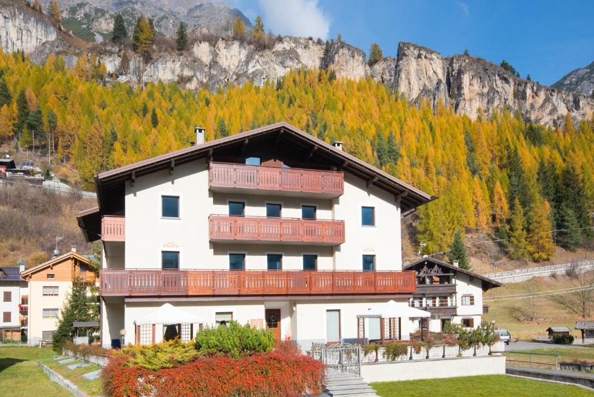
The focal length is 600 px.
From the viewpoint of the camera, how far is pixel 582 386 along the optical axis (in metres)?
24.0

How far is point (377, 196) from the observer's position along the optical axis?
1309 inches

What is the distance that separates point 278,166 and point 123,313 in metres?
10.9

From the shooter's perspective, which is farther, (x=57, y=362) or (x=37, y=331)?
(x=37, y=331)

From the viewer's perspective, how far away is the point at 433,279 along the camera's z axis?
53.7 m

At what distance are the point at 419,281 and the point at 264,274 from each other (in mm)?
26971

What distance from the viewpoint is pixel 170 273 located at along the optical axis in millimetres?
27074

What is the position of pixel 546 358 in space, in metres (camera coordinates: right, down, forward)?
(14.98, 9.59, 35.91)

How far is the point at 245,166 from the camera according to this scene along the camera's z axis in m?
29.6

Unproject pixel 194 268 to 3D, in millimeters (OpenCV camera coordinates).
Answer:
(-4958, 3393, 28843)

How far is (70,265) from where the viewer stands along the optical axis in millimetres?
52176

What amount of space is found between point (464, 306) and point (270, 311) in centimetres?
2750

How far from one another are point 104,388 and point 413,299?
3654 centimetres

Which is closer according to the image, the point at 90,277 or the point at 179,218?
the point at 179,218

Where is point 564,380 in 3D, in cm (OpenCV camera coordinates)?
(1127, 764, 2518)

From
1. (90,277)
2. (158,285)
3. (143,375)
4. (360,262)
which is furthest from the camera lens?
(90,277)

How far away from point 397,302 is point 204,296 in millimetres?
10410

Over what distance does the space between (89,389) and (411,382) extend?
12566mm

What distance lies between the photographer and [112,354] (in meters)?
21.3

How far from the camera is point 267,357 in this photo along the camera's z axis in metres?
20.5

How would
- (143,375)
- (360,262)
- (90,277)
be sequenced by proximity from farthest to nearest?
(90,277)
(360,262)
(143,375)

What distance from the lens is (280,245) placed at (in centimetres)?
3109

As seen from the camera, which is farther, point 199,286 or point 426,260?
point 426,260
